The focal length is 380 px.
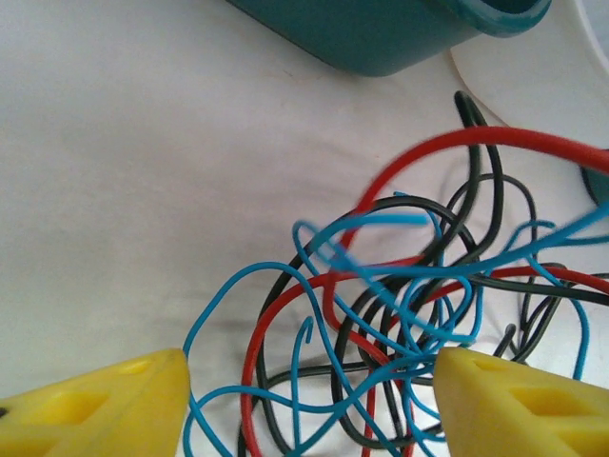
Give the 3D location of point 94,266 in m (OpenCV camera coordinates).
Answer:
(-0.058, 0.011, 0.103)

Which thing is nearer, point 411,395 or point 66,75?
point 66,75

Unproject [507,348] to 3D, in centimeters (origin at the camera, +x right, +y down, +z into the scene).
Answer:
(11.4, 6.8, 20.8)

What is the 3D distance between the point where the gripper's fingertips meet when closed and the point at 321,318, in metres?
0.032

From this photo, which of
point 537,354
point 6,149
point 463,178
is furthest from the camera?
point 537,354

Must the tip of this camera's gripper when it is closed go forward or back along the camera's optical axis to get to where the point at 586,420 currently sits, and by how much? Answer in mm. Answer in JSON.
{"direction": "back", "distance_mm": 34}

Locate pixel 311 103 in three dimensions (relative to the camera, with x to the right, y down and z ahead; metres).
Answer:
(0.003, -0.050, 0.150)

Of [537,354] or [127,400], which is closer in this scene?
[127,400]

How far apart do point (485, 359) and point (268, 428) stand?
78 millimetres

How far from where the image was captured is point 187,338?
0.112 meters

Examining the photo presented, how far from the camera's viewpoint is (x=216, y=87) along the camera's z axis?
0.128 metres

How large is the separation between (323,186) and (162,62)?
0.232 feet

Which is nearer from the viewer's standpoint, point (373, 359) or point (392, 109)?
point (373, 359)

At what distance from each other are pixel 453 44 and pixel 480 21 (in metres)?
0.020

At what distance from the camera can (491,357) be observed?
83 mm

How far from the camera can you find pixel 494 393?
6.7 centimetres

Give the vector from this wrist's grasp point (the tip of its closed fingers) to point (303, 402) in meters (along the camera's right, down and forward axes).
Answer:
(-0.002, 0.028, 0.041)

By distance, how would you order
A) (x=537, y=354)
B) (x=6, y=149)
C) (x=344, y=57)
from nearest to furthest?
(x=6, y=149) → (x=344, y=57) → (x=537, y=354)

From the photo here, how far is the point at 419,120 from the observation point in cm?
18.6

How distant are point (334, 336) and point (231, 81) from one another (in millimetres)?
100

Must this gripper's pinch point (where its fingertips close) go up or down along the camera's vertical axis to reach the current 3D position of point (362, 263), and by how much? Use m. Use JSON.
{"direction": "up", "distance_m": 0.020}

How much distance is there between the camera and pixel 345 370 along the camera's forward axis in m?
0.141

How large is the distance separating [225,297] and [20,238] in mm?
58

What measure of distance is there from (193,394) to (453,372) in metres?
0.077

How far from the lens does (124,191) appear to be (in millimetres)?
109

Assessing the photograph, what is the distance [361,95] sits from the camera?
16.5 centimetres

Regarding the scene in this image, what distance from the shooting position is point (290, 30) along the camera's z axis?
0.135m
